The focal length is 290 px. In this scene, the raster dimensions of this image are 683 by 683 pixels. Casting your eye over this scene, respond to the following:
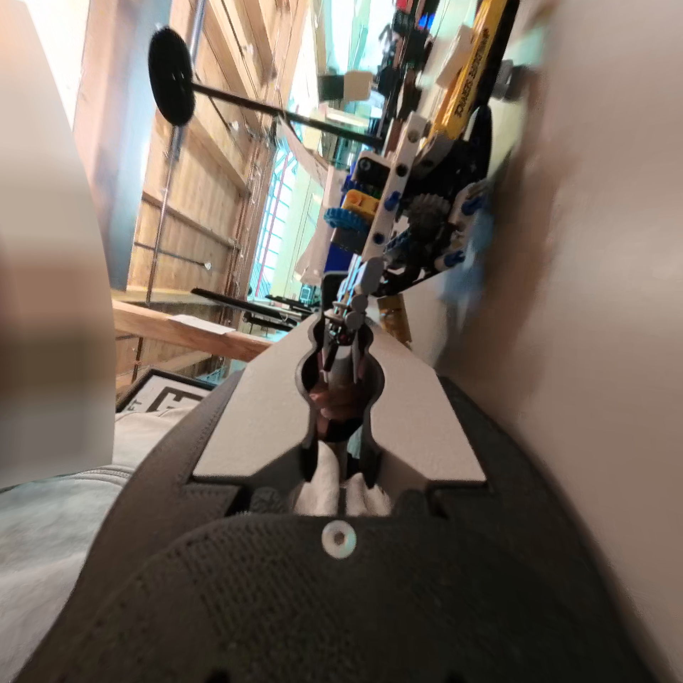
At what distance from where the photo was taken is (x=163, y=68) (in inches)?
57.41

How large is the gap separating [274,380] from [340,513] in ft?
0.540

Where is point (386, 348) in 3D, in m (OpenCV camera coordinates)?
(0.017, 0.002, 0.106)

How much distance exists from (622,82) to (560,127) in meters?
0.021

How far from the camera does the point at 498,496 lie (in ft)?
0.198

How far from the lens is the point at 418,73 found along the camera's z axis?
2.046 ft

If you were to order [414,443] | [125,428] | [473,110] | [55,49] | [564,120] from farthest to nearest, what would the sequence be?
[55,49]
[125,428]
[473,110]
[564,120]
[414,443]

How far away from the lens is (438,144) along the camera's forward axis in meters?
0.110

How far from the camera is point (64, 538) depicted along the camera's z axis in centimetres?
18.6

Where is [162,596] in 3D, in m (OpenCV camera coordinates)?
(-0.027, 0.039, 0.043)

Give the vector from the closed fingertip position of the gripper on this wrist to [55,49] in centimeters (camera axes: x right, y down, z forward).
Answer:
(-185.1, -187.4, 170.1)

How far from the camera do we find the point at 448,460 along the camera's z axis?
6.7cm

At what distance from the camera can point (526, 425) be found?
3.10 inches

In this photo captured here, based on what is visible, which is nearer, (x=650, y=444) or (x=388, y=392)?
(x=650, y=444)

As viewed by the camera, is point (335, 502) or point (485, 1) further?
point (335, 502)

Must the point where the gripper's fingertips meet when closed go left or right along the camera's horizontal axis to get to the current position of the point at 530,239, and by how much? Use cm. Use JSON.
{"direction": "right", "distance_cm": 6.4}

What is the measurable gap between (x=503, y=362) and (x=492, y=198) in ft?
0.272

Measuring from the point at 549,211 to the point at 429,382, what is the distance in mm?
67

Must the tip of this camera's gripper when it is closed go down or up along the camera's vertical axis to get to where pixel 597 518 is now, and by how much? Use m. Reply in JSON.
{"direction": "down", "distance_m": 0.049}

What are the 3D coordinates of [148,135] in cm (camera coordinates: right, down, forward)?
(-146.5, -156.5, 217.9)

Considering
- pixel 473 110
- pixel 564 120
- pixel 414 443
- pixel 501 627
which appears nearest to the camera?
pixel 501 627

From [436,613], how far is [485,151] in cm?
15.3

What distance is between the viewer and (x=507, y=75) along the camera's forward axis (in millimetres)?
139

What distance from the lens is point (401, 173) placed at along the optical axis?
0.116 metres

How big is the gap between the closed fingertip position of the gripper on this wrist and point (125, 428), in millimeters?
295

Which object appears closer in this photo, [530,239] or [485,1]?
[530,239]

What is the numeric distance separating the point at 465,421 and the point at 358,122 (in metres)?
3.581
